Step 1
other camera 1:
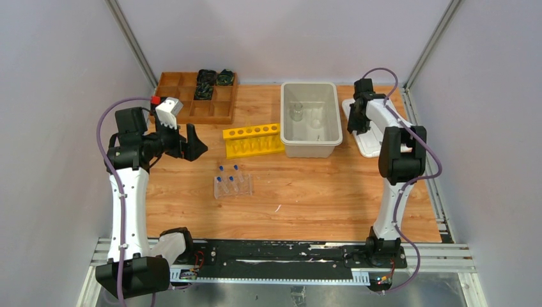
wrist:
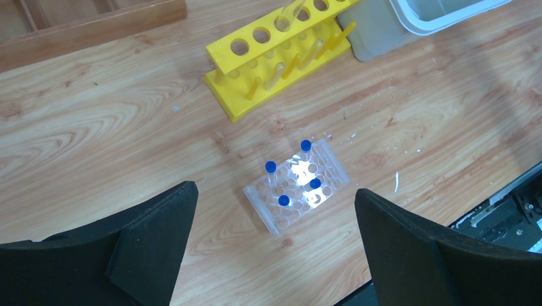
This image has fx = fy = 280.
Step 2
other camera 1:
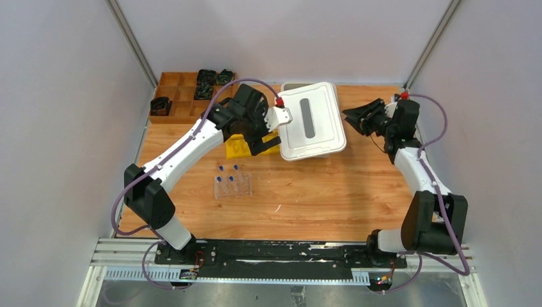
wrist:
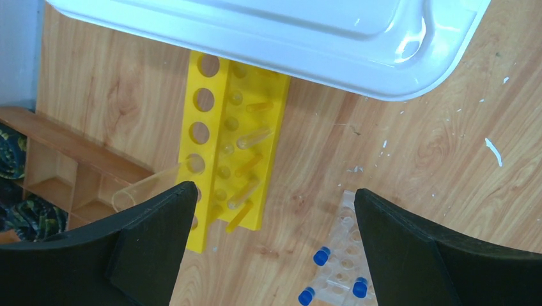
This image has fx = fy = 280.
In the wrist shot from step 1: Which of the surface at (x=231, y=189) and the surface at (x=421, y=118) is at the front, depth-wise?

surface at (x=231, y=189)

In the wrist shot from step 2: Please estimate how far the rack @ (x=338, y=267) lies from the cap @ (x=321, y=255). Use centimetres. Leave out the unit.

10

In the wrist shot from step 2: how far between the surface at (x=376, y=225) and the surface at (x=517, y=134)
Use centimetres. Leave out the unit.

26

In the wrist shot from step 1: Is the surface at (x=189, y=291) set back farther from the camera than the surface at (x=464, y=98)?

no

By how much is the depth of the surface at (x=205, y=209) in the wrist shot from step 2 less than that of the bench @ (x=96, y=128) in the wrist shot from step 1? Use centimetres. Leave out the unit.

8

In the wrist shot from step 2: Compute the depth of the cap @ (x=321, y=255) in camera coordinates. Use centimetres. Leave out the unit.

27

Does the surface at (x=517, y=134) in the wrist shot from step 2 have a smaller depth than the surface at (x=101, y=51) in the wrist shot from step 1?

yes

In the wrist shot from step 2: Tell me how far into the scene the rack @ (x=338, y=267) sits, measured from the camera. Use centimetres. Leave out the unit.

35

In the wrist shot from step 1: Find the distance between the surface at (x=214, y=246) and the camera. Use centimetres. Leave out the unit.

37

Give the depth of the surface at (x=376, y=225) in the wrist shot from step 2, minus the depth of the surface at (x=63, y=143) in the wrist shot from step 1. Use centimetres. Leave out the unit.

-23

